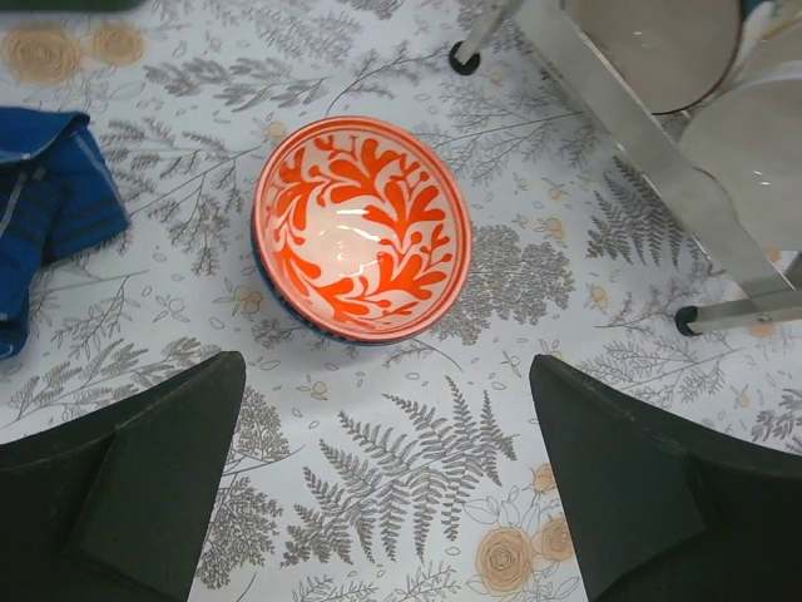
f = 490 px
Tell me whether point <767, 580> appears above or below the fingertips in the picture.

Below

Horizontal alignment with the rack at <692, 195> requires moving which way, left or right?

right

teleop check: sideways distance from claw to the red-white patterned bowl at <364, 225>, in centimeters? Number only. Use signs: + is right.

-1.5

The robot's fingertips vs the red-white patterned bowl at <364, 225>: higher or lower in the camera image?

Lower

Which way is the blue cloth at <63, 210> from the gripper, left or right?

left

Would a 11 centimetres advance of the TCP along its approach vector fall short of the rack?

Yes

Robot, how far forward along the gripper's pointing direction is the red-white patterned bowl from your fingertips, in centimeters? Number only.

13.8

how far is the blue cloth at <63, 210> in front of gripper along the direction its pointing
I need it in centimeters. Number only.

11.6

